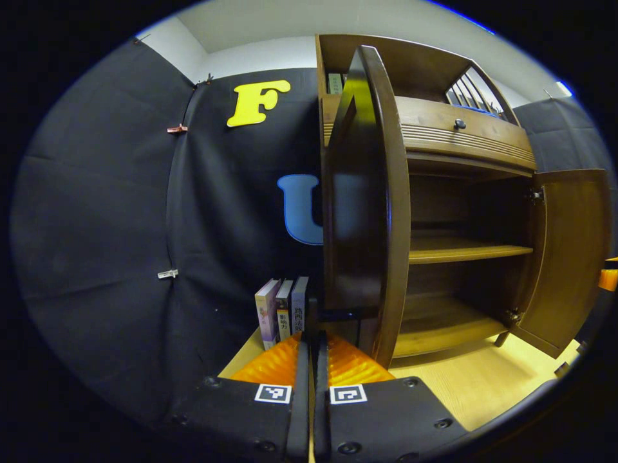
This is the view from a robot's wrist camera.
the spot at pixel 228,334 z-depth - 69.9 centimeters
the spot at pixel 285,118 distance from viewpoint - 64.3 centimeters
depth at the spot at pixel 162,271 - 67.3 centimeters
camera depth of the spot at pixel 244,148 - 66.4 centimeters
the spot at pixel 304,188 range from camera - 63.3 centimeters
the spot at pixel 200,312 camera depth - 69.4 centimeters
